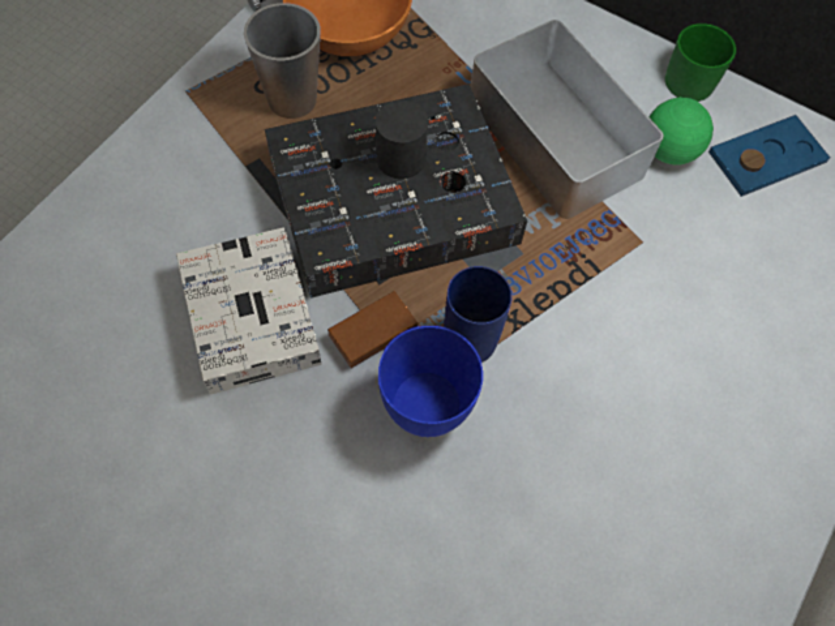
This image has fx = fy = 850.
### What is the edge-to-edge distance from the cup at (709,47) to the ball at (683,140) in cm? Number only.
3.7

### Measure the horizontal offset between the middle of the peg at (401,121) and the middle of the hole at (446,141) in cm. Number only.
5.0

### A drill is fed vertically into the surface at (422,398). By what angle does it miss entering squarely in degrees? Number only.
0

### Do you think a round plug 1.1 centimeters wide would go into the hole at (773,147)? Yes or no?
Yes.

